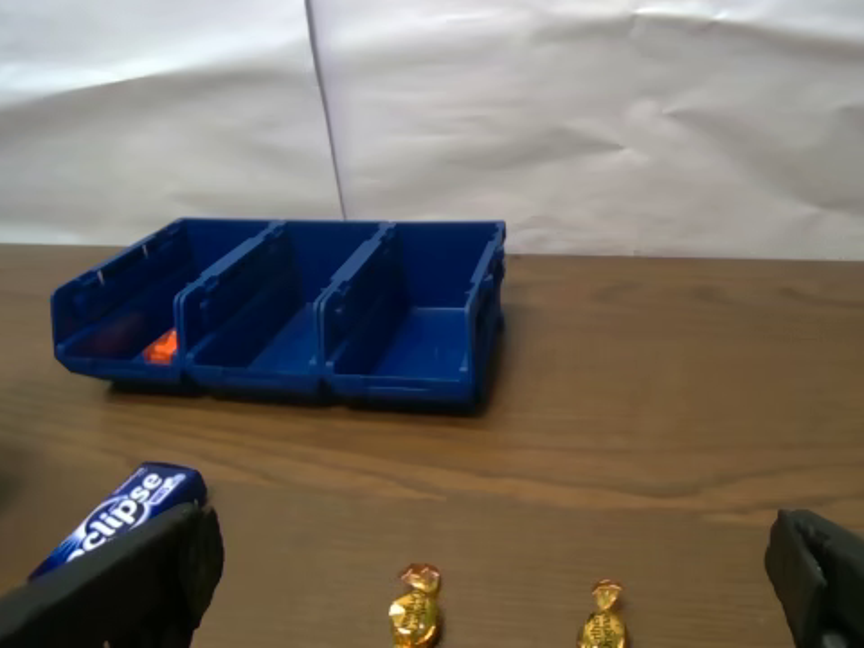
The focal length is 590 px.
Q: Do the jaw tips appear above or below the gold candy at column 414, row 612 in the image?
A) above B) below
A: A
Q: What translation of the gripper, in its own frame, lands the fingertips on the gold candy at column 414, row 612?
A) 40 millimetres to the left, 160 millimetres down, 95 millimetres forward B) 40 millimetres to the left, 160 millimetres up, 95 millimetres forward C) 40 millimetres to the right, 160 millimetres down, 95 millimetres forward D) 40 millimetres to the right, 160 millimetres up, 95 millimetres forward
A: A
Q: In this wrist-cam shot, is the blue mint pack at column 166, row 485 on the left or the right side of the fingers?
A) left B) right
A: A
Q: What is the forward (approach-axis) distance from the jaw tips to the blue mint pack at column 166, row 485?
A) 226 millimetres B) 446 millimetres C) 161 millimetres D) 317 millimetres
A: C
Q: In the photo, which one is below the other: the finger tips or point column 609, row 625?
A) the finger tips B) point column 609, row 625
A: B
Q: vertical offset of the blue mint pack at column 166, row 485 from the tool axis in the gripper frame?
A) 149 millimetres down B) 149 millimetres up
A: A
